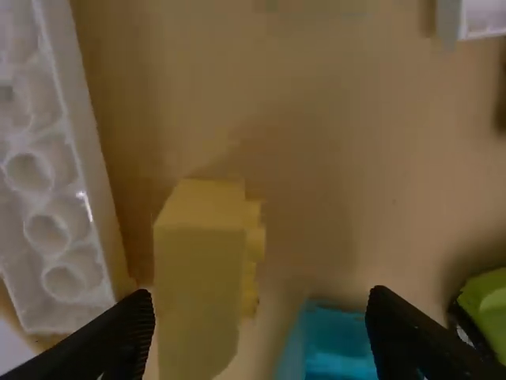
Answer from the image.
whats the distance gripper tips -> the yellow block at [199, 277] Something like 3.1 centimetres.
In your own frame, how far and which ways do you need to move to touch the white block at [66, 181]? 5.2 centimetres left, 3.9 centimetres up and 0.5 centimetres forward in the hand's frame.
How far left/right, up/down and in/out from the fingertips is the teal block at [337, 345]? Approximately 2.5 centimetres right, 1.5 centimetres down and 0.2 centimetres back.
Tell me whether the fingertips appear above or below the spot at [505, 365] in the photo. In the photo, the fingertips are above the spot at [505, 365].
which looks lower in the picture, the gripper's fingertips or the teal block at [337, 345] In the picture, the teal block at [337, 345] appears lower than the gripper's fingertips.
